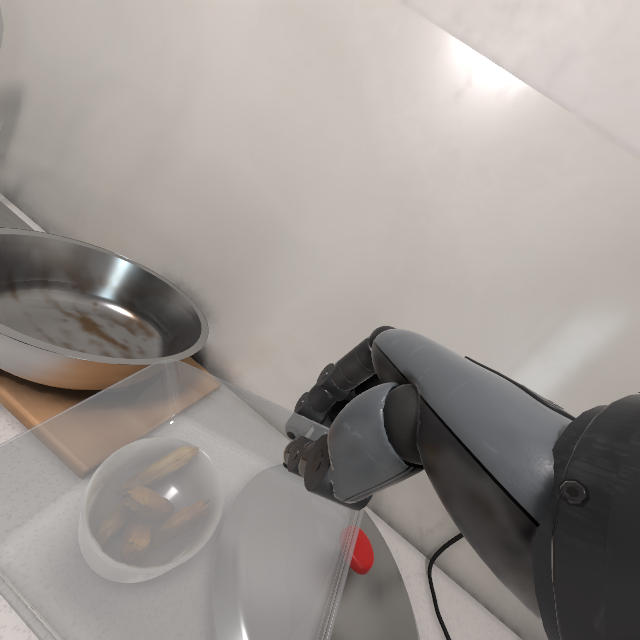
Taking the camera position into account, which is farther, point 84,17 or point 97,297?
point 84,17

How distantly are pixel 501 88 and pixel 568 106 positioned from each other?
0.289 ft

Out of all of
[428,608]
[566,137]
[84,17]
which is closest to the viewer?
[566,137]

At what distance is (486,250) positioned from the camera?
377 mm

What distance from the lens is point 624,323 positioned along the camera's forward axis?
1.164ft

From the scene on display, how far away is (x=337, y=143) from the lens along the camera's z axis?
399 millimetres

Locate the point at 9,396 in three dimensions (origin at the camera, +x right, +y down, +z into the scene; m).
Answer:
(-0.307, 0.076, 0.256)

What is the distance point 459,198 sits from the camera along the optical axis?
376mm

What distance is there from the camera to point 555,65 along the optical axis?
1.109 ft

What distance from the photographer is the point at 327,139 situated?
15.80 inches

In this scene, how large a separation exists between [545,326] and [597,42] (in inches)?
14.30

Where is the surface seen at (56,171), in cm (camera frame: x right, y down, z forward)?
(-51.7, -29.1, 50.8)

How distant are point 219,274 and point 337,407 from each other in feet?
1.242

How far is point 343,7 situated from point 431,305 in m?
0.452

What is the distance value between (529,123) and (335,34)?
0.996ft

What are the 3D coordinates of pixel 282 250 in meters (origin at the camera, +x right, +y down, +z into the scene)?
(-0.063, -0.117, 0.438)

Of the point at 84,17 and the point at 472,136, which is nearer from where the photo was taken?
the point at 472,136

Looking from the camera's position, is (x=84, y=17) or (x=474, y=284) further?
(x=84, y=17)

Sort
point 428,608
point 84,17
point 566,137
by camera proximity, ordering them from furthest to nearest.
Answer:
point 84,17
point 428,608
point 566,137

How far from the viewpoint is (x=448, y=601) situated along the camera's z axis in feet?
1.335

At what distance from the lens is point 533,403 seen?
0.063 metres

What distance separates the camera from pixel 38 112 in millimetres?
500

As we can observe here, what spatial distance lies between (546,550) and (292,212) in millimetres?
447
